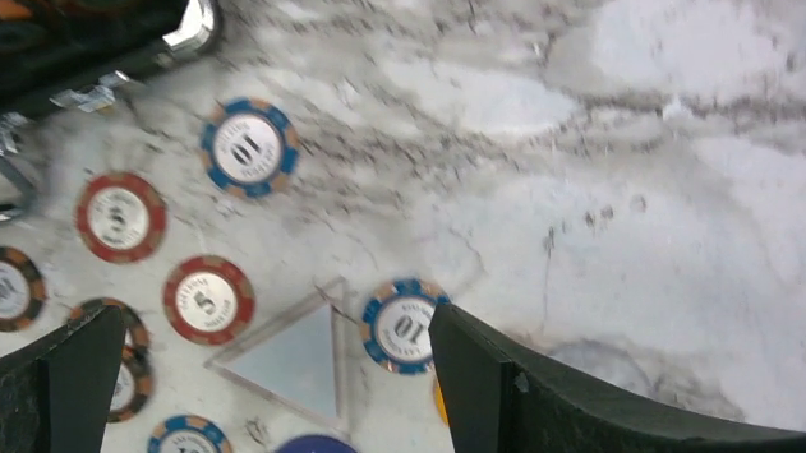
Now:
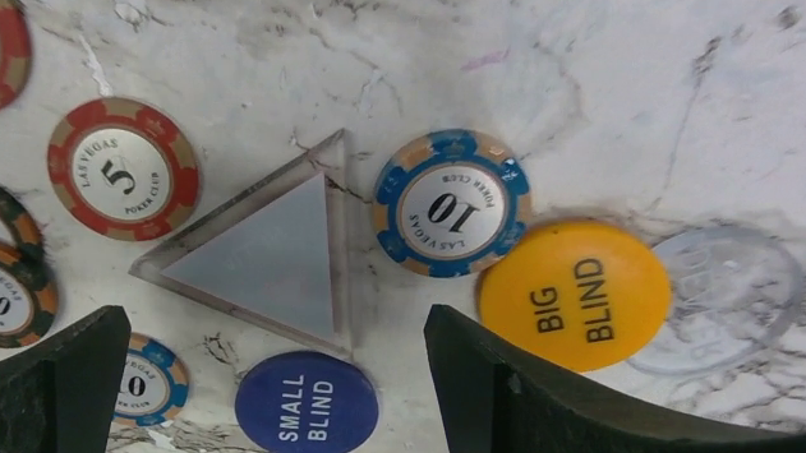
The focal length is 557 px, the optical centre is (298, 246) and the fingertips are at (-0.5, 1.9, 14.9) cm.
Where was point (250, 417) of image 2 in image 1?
out of view
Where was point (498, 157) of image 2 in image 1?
[436, 295]
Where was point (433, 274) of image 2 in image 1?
[402, 373]
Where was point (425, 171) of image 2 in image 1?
[392, 302]
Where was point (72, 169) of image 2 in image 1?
[177, 296]
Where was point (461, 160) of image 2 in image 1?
[413, 296]
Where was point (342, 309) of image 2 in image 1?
[343, 398]
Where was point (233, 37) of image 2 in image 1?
[280, 224]
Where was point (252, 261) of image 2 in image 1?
[283, 359]
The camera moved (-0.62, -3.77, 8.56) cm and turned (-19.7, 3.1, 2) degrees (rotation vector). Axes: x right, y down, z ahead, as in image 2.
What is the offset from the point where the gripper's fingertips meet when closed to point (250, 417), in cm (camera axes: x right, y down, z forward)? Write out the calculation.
In image 1: out of view, so can't triangulate
Depth ~ 18.7 cm
Right of the camera = (x - centre x) * depth / focal length = (250 - 298) * 18.7 / 557 = -1.6 cm
Down from the camera = (y - centre y) * depth / focal length = (417 - 246) * 18.7 / 557 = 5.7 cm
From the fingertips = (right, down, depth) - fingertips = (-1.6, 5.7, 18.7) - (-0.5, 1.9, 14.9) = (-1.1, 3.8, 3.8) cm
Between the fingers? no
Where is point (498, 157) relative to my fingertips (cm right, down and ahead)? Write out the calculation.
In image 1: (436, 295)
Lens distortion: small
With the camera's turn undone = (436, 295) rotated by (19.7, -3.1, -2) degrees = (406, 96)
Disparity in x = 406 - 498 = -92 px
Pixels from centre = 406 - 298 = 108 px
Depth = (focal length * move right - pixels from centre * move ahead) / disparity = (557 * (-0.62) - 108 * 8.56) / (-92) = (-345.34 - 924.48) / (-92) = -1269.82 / (-92) = 13.8 cm
Right of the camera = (x - centre x) * depth / focal length = (498 - 298) * 13.8 / 557 = 5.0 cm
Down from the camera = (y - centre y) * depth / focal length = (157 - 246) * 13.8 / 557 = -2.2 cm
From the fingertips = (right, down, depth) - fingertips = (5.0, -2.2, 13.8) - (-0.5, 1.9, 14.9) = (5.5, -4.1, -1.1) cm
Between the fingers? no
